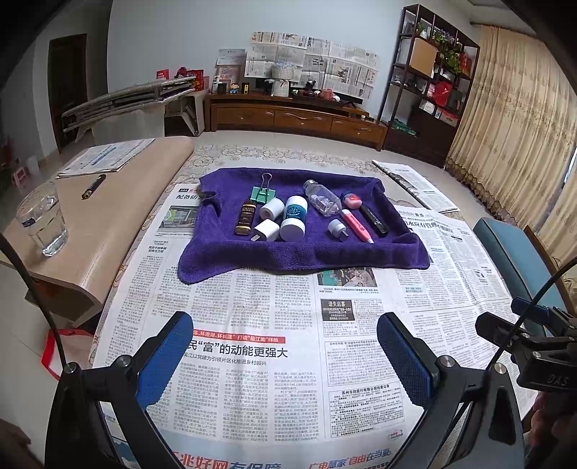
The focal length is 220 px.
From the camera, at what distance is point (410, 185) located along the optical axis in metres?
0.559

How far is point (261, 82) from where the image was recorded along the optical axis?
1667 millimetres

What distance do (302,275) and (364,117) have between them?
235.7 cm

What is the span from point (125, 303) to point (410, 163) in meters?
2.610

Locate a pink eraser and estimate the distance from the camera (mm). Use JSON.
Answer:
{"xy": [352, 200], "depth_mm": 402}

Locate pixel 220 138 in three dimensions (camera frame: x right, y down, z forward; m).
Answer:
(-0.579, -1.006, 1.741)

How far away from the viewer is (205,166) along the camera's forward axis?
482 mm

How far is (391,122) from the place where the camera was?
1.925 m

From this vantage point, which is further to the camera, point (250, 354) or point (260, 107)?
point (260, 107)

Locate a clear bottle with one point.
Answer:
[322, 198]

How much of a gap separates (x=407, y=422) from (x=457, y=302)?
0.750 ft

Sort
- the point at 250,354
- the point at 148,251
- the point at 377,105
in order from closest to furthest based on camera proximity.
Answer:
the point at 250,354
the point at 148,251
the point at 377,105

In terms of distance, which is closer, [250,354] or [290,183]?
[250,354]

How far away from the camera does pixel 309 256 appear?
11.21 inches

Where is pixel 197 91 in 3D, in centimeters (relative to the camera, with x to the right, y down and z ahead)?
(-84.8, -154.3, 160.6)

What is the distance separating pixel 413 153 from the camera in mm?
2158

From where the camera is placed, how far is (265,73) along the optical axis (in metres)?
1.594

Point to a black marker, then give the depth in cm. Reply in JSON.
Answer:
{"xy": [375, 218], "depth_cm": 38.3}

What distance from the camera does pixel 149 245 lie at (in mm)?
294

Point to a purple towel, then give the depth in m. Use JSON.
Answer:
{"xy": [303, 253], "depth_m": 0.282}

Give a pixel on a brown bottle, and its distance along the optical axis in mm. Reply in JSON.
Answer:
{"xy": [246, 217], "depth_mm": 341}

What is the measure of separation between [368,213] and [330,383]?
30.3cm

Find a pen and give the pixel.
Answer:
[94,186]
